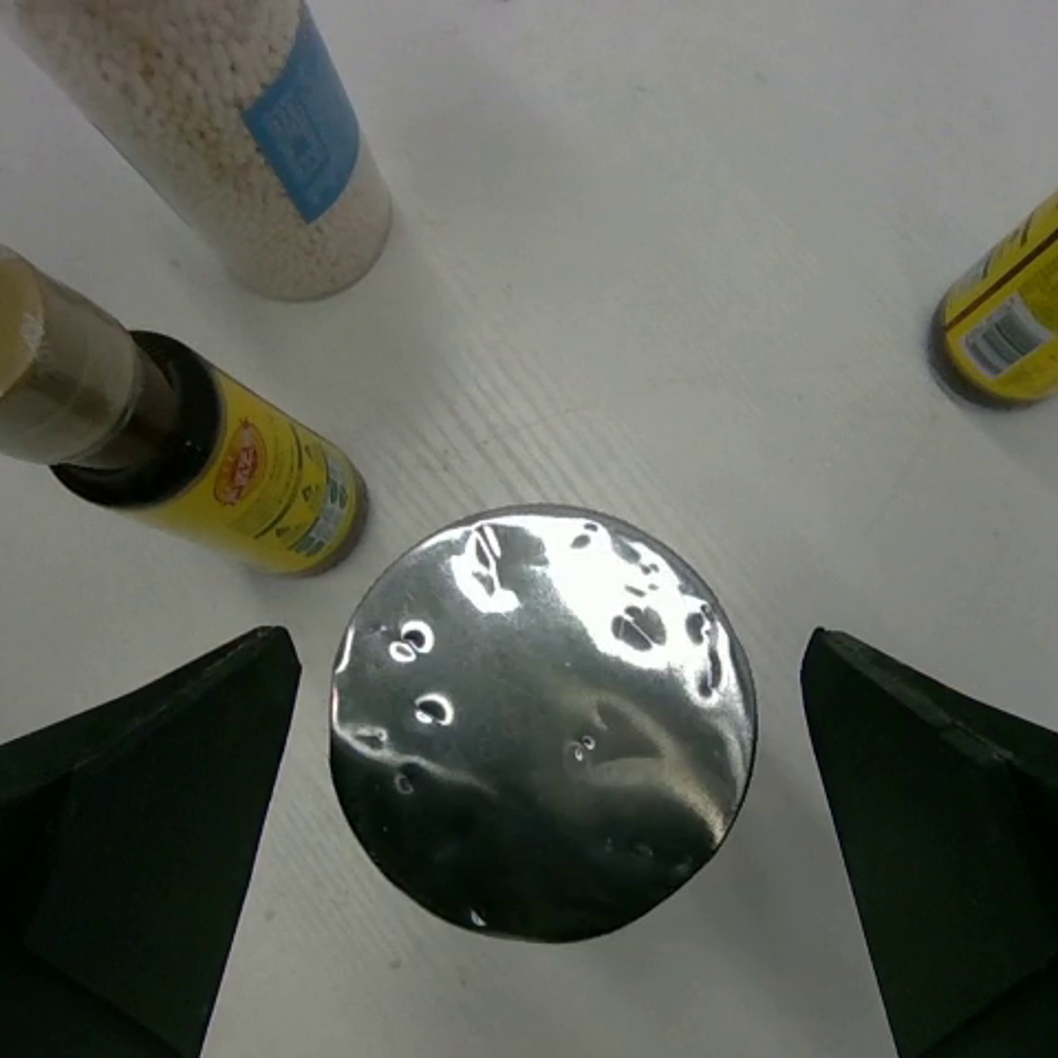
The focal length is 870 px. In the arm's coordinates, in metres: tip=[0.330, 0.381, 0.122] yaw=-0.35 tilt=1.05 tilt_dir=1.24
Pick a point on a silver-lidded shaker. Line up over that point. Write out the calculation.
Silver-lidded shaker: pixel (543, 750)
Spot straight below the gripper: (543, 647)
Error right in the picture ≈ 0.001 m
Error up in the picture ≈ -0.015 m
Picture right, in the arm's axes = (cos(yaw), sin(yaw)) = (cos(-0.35), sin(-0.35)) = (0.939, -0.343)
Picture up, in the arm's axes = (-sin(yaw), cos(yaw)) = (0.343, 0.939)
Move = error right · picture right + error up · picture up = 0.001 · (0.939, -0.343) + (-0.015) · (0.343, 0.939) = (-0.004, -0.014) m
Goal = tip + move = (0.330, 0.381) + (-0.004, -0.014) = (0.326, 0.367) m
Distance to move = √((-0.004)² + (-0.014)²) = 0.015 m
Lined up before moving (within 0.02 m)? 0.015 < 0.02, so yes
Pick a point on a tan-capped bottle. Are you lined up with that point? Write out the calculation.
Tan-capped bottle: pixel (111, 422)
Spot straight below the gripper: (543, 647)
Error right in the picture ≈ -0.070 m
Error up in the picture ≈ 0.036 m
Picture right, in the arm's axes = (cos(yaw), sin(yaw)) = (cos(-0.35), sin(-0.35)) = (0.939, -0.343)
Picture up, in the arm's axes = (-sin(yaw), cos(yaw)) = (0.343, 0.939)
Move = error right · picture right + error up · picture up = -0.070 · (0.939, -0.343) + 0.036 · (0.343, 0.939) = (-0.053, 0.058) m
Goal = tip + move = (0.330, 0.381) + (-0.053, 0.058) = (0.277, 0.439) m
Distance to move = √((-0.053)² + 0.058²) = 0.079 m
Lined up (within 0.02 m)? 0.079 ≥ 0.02, so no
